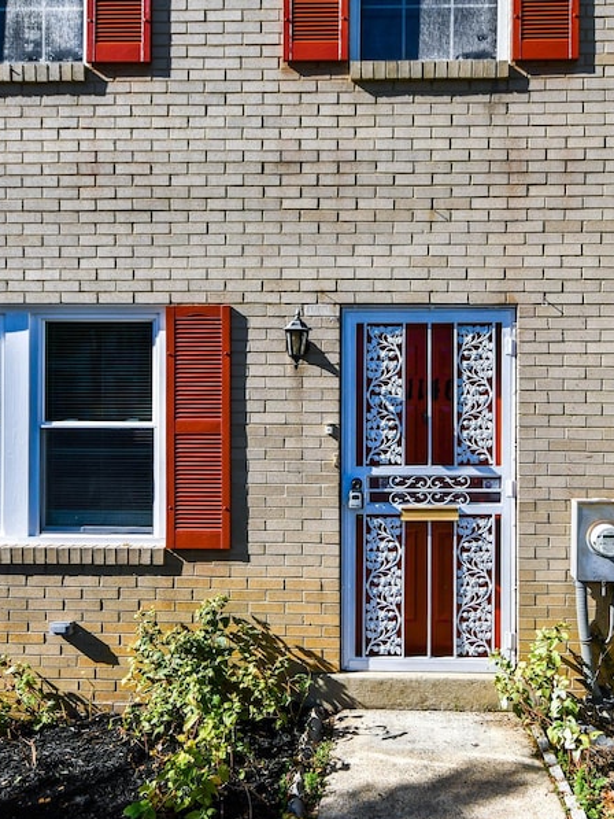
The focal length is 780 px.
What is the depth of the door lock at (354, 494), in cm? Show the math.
Edge pixels: (356, 478), (355, 510)
True span ≈ 21.1 cm
Apparent span = √((356 - 355)² + (510 - 478)²) = 32 px
Depth = focal length × true span / apparent span = 780 × 21.1 / 32 = 514.3 cm
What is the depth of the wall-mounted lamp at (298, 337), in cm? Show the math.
Edge pixels: (295, 311), (301, 361)
True span ≈ 32.3 cm
Apparent span = √((301 - 295)² + (361 - 311)²) = 50 px
Depth = focal length × true span / apparent span = 780 × 32.3 / 50 = 503.9 cm
